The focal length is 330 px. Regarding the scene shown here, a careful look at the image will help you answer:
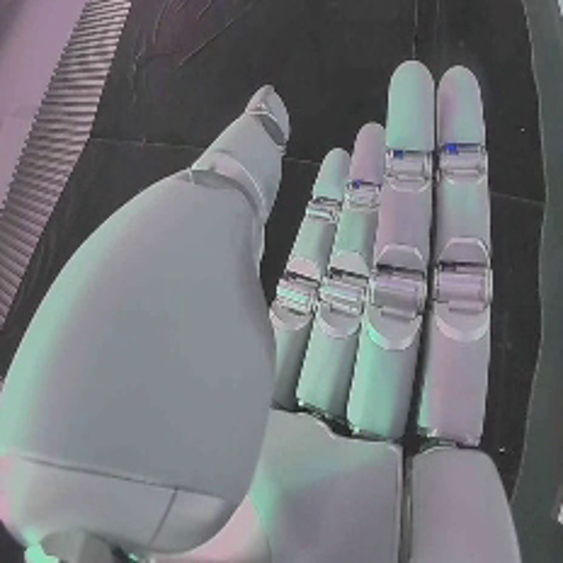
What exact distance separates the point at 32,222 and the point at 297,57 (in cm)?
105.6

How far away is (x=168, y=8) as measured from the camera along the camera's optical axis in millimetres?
924

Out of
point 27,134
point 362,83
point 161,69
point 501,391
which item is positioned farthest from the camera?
point 27,134

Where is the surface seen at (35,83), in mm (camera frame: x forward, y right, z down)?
(1130, -1153, -727)

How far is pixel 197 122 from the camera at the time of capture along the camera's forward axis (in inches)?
32.06

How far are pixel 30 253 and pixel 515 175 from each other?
1473 millimetres

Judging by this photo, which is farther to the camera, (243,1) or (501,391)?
(243,1)

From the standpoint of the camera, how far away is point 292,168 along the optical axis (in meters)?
0.719

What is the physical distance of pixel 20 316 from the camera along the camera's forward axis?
84.6 centimetres

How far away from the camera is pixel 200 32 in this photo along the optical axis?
34.00 inches

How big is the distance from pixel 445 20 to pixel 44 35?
1767mm

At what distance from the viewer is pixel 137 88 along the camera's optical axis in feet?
2.975

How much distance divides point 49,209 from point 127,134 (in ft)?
1.348

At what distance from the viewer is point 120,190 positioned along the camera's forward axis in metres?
0.867

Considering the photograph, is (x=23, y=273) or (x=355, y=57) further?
(x=23, y=273)

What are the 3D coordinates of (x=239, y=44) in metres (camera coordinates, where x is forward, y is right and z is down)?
(0.814, -0.108, -0.531)

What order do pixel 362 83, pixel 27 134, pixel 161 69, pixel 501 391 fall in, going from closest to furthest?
pixel 501 391, pixel 362 83, pixel 161 69, pixel 27 134

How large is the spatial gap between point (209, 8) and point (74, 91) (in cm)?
64.9

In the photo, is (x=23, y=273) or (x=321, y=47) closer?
(x=321, y=47)

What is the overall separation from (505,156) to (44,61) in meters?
1.813

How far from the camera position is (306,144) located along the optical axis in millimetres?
722

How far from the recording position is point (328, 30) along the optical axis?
74.6 cm

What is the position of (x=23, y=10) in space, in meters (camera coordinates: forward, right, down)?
(1.208, -1.461, -1.220)
